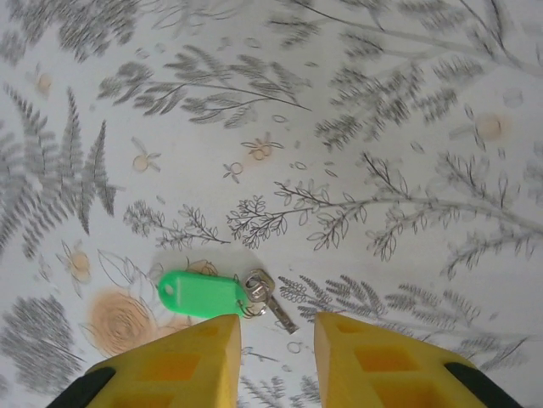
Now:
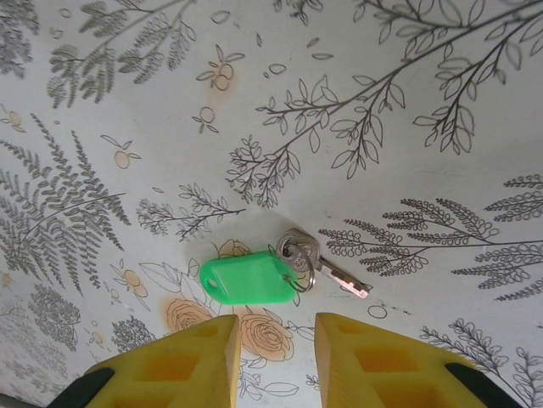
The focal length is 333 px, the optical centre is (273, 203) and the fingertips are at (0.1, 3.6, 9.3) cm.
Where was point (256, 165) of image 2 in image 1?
[255, 216]
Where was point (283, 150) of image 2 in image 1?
[280, 215]
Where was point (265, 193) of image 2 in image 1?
[252, 237]
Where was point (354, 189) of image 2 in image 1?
[315, 258]
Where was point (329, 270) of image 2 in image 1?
[275, 307]
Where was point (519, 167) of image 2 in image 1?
[409, 279]
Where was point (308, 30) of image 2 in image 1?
[329, 155]
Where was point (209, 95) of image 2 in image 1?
[245, 158]
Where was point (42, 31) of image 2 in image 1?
[130, 45]
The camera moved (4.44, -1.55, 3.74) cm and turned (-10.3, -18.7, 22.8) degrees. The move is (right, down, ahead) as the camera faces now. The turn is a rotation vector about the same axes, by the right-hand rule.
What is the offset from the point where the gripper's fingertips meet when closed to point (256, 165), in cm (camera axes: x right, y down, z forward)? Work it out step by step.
In image 1: (255, 216)
Lens distortion: small
With the camera's turn undone = (255, 216) rotated by (10.3, 18.7, -22.8) degrees = (358, 140)
Shift in x = 358 − 256 = 102 px
Pixels from centre = 358 − 273 = 85 px
Depth = (focal length × move right − pixels from centre × move ahead) ÷ shift = (333 × 4.44 − 85 × 3.74) ÷ 102 = (1478.52 − 317.9) ÷ 102 = 1160.62 ÷ 102 = 11.4 cm
Right of the camera = (x − centre x) × depth ÷ focal length = (256 − 273) × 11.4 ÷ 333 = -0.6 cm
Down from the camera = (y − centre y) × depth ÷ focal length = (165 − 203) × 11.4 ÷ 333 = -1.3 cm
From the fingertips = (right, down, depth) − fingertips = (-0.6, -1.3, 11.4) − (0.1, 3.6, 9.3) = (-0.7, -4.9, 2.1) cm
Would the fingertips close on that exact spot? no
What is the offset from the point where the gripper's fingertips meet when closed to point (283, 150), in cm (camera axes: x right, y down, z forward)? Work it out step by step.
In image 1: (280, 215)
Lens distortion: small
With the camera's turn undone = (280, 215) rotated by (10.3, 18.7, -22.8) degrees = (384, 128)
Shift in x = 384 − 283 = 101 px
Pixels from centre = 384 − 273 = 111 px
Depth = (focal length × move right − pixels from centre × move ahead) ÷ shift = (333 × 4.44 − 111 × 3.74) ÷ 101 = (1478.52 − 415.14) ÷ 101 = 1063.38 ÷ 101 = 10.5 cm
Right of the camera = (x − centre x) × depth ÷ focal length = (283 − 273) × 10.5 ÷ 333 = 0.3 cm
Down from the camera = (y − centre y) × depth ÷ focal length = (150 − 203) × 10.5 ÷ 333 = -1.7 cm
From the fingertips = (right, down, depth) − fingertips = (0.3, -1.7, 10.5) − (0.1, 3.6, 9.3) = (0.2, -5.3, 1.2) cm
Would the fingertips close on that exact spot? no
